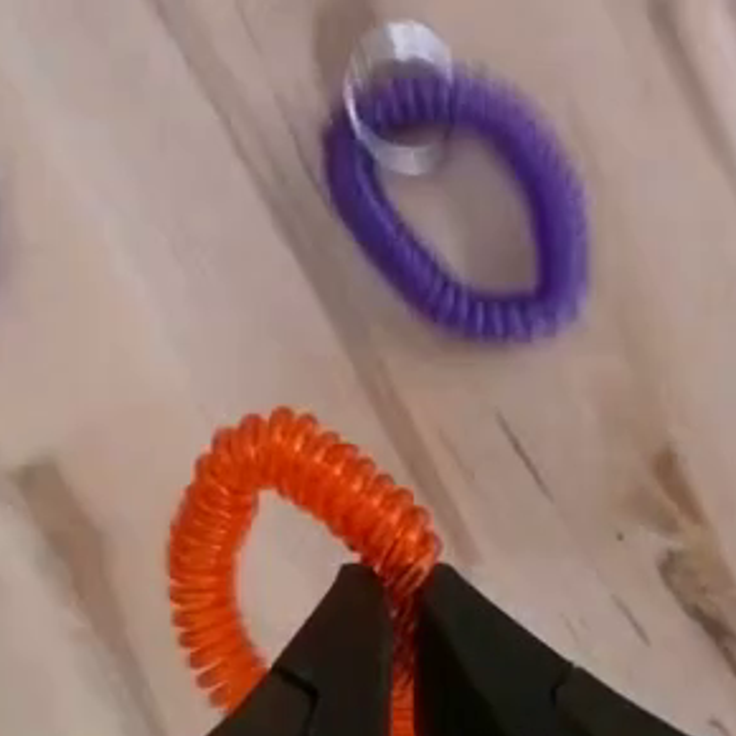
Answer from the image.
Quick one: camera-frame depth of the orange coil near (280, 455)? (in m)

0.113

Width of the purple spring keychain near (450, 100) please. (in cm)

4.2

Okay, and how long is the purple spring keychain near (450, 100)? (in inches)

2.7

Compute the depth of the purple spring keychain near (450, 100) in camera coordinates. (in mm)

162

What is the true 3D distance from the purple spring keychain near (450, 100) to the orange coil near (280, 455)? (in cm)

9.1

